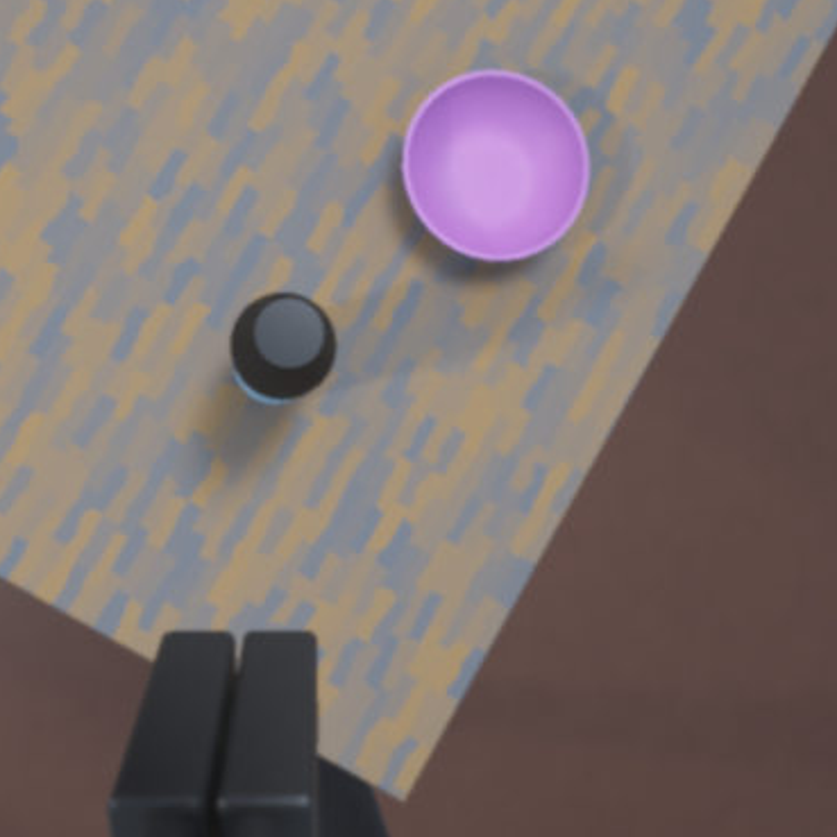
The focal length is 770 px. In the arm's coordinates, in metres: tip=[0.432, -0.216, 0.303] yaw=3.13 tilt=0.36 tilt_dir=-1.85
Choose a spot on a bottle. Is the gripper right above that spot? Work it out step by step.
Bottle: pixel (282, 345)
Going straight down, the gripper lands at: (245, 472)
Gap right in the image ≈ 0.016 m
Gap up in the image ≈ 0.064 m
Image right, in the arm's axes = (cos(yaw), sin(yaw)) = (cos(3.13), sin(3.13)) = (-1.000, 0.012)
Image up, in the arm's axes = (-sin(yaw), cos(yaw)) = (-0.012, -1.000)
Move = gap right × image right + gap up × image up = 0.016 × (-1.000, 0.012) + 0.064 × (-0.012, -1.000) = (-0.017, -0.064) m
Goal = tip + move = (0.432, -0.216) + (-0.017, -0.064) = (0.415, -0.280) m
Distance to move = √((-0.017)² + (-0.064)²) = 0.066 m
Lined up (within 0.02 m)? 0.066 ≥ 0.02, so no
